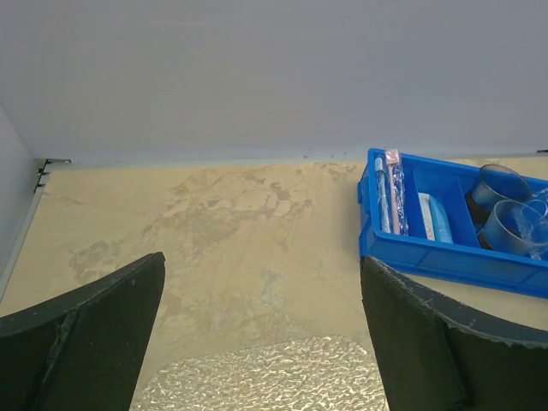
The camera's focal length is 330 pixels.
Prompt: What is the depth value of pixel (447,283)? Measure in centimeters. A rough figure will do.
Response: Its depth is about 52 cm.

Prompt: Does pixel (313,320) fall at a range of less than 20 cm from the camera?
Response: No

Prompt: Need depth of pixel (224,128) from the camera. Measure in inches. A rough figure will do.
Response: Its depth is about 25 in.

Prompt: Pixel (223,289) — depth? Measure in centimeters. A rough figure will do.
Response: It's about 47 cm away.

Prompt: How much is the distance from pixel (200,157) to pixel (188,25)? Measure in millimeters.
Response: 238 mm or so.

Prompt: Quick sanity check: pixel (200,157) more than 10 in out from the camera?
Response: Yes

